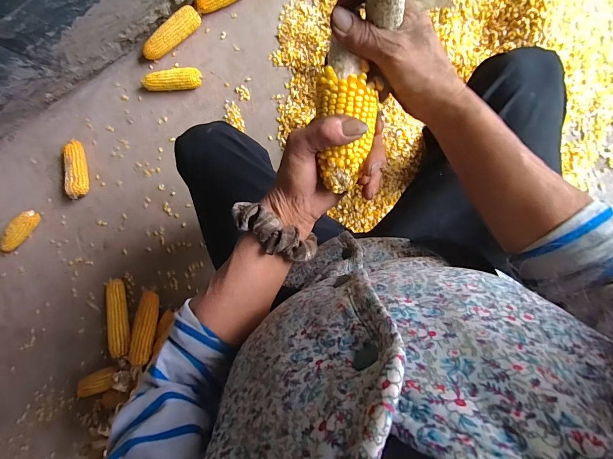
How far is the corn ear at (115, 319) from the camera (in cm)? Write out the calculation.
Opposite edges: (115, 279), (119, 358)
Real size ≈ 21.4 cm
Apparent size = √((119 - 115)² + (358 - 279)²) = 79 px
Focal length ≈ 330 px
Depth = focal length × real size / apparent size = 330 × 21.4 / 79 = 89.4 cm
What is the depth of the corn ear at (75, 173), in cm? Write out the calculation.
Opposite edges: (74, 139), (76, 199)
Real size ≈ 17.5 cm
Apparent size = √((76 - 74)² + (199 - 139)²) = 60 px
Depth = focal length × real size / apparent size = 330 × 17.5 / 60 = 96.2 cm
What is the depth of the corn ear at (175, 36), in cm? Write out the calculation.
Opposite edges: (143, 56), (197, 12)
Real size ≈ 19.6 cm
Apparent size = √((197 - 143)² + (56 - 12)²) = 70 px
Depth = focal length × real size / apparent size = 330 × 19.6 / 70 = 92.4 cm
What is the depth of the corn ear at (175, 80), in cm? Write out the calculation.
Opposite edges: (141, 81), (202, 77)
Real size ≈ 17.2 cm
Apparent size = √((202 - 141)² + (81 - 77)²) = 61 px
Depth = focal length × real size / apparent size = 330 × 17.2 / 61 = 93.0 cm
